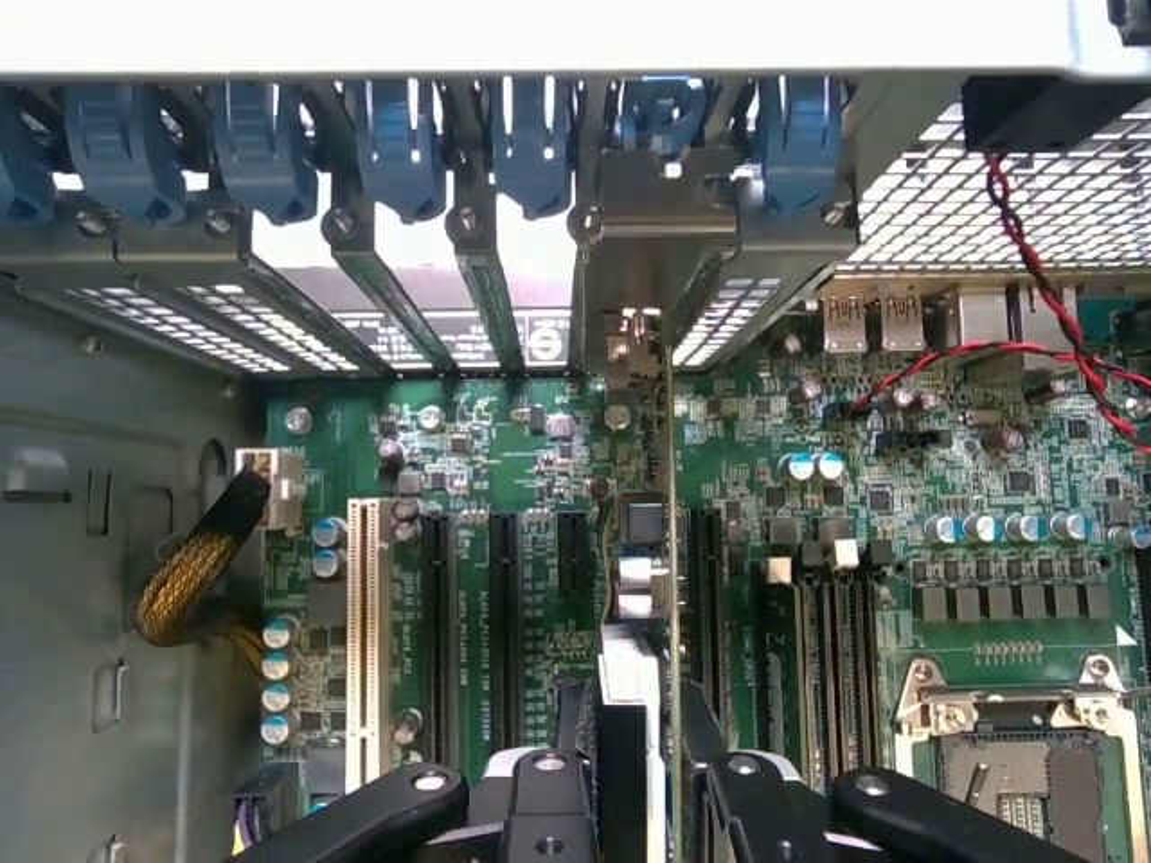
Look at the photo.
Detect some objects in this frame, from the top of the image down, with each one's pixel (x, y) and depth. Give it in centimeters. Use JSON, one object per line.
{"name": "blue plastic clip", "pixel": [664, 115], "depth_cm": 11.0}
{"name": "blue plastic clip", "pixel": [799, 123], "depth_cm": 10.3}
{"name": "blue plastic clip", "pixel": [261, 146], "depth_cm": 10.2}
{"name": "blue plastic clip", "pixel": [531, 148], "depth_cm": 10.4}
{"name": "blue plastic clip", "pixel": [124, 155], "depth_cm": 10.2}
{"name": "blue plastic clip", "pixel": [401, 168], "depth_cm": 10.4}
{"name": "silver capacitor", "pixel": [1063, 525], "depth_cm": 22.0}
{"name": "silver capacitor", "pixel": [1018, 527], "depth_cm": 22.1}
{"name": "silver capacitor", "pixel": [936, 529], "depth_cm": 21.9}
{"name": "silver capacitor", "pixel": [979, 529], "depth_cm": 21.8}
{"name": "black PCI slot", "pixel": [705, 552], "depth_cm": 21.8}
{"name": "black PCI slot", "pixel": [576, 567], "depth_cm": 21.8}
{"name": "black PCI slot", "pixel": [437, 579], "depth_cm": 21.8}
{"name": "green motherboard", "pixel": [939, 587], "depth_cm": 21.9}
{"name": "black PCI slot", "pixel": [506, 588], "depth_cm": 21.8}
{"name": "black memory slot", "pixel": [862, 631], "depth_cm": 21.7}
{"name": "silver capacitor", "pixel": [279, 729], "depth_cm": 20.6}
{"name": "white PCI slot", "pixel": [367, 750], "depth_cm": 20.3}

